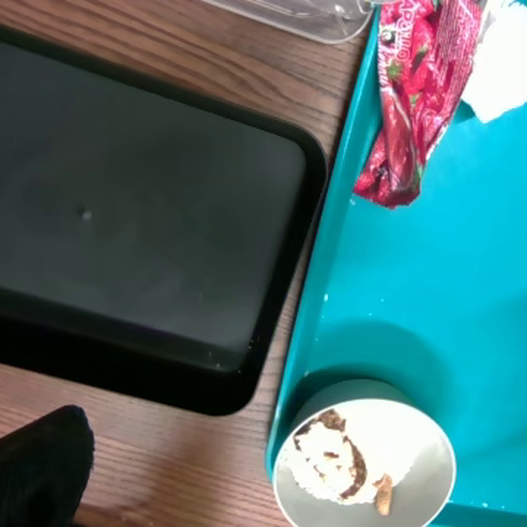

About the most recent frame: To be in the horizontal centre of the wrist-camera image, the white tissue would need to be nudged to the left.
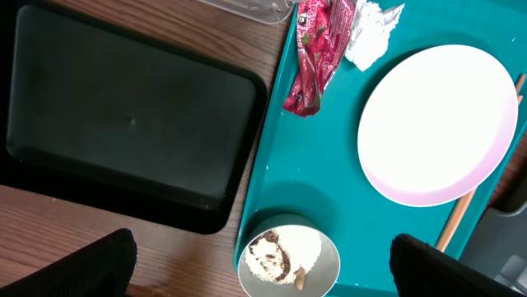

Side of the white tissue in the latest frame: right.
